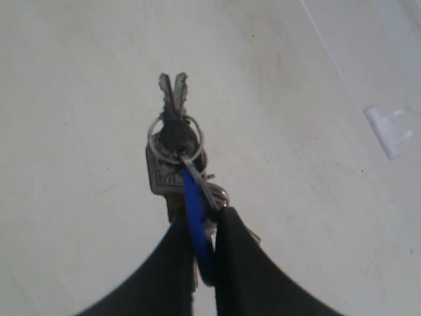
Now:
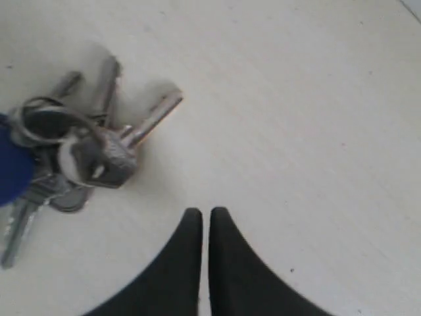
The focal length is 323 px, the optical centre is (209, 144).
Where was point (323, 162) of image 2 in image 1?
[389, 119]
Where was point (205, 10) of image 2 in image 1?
[348, 31]
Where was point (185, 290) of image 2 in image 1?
on the gripper
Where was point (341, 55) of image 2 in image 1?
[406, 70]
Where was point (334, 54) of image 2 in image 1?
[403, 69]
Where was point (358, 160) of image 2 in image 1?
[405, 123]
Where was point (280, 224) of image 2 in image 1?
[362, 144]
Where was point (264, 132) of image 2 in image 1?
[363, 97]
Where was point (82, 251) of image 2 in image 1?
[267, 128]
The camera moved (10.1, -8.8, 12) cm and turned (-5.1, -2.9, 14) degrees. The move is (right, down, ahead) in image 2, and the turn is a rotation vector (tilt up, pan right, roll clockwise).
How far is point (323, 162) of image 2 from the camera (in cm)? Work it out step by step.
In image 1: (389, 119)
Lens distortion: small
Without the rotation = (389, 119) rotated by (5.1, 2.9, -14) degrees = (399, 42)
Disparity in y = 42 - 162 = -120 px
Pixels from centre = 42 - 144 = -102 px
Depth = (focal length × move down - pixels from centre × move ahead) / disparity = (323 × (-8.8) - (-102) × 12) / (-120) = (-2842.4 - (-1224)) / (-120) = -1618.4 / (-120) = 13.5 cm
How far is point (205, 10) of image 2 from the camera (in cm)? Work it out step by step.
In image 1: (348, 31)
Lens distortion: small
Without the rotation = (348, 31) rotated by (5.1, 2.9, -14) degrees = (336, -40)
Disparity in x = 336 - 205 = 131 px
Pixels from centre = 336 - 209 = 127 px
Depth = (focal length × move right - pixels from centre × move ahead) / disparity = (323 × 10.1 - 127 × 12) / 131 = (3262.3 - 1524) / 131 = 1738.3 / 131 = 13.3 cm
